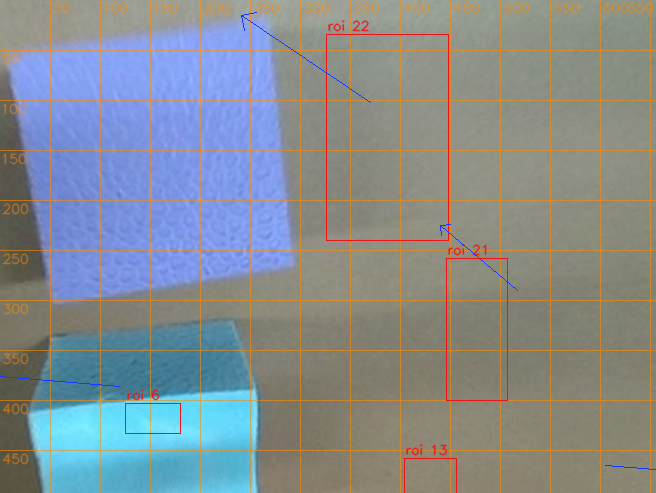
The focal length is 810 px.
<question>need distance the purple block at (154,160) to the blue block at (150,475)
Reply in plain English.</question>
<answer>I get 7.5 cm.</answer>
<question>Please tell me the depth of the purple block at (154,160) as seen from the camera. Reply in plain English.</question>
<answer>I'd estimate 17.8 cm.</answer>
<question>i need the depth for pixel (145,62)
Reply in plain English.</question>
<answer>Close to 17.3 cm.</answer>
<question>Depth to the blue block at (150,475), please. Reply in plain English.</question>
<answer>That's 19.0 cm.</answer>
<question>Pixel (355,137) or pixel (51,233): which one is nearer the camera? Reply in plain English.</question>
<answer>Pixel (51,233) is nearer the lens.</answer>
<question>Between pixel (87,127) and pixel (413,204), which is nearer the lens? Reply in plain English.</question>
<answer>Closer: pixel (87,127)</answer>
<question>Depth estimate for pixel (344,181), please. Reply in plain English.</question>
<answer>Pixel (344,181) sits about 25.7 cm away.</answer>
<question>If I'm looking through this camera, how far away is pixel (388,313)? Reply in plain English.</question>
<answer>Roughly 27.2 cm.</answer>
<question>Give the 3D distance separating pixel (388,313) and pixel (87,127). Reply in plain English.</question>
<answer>Roughly 13.2 cm.</answer>
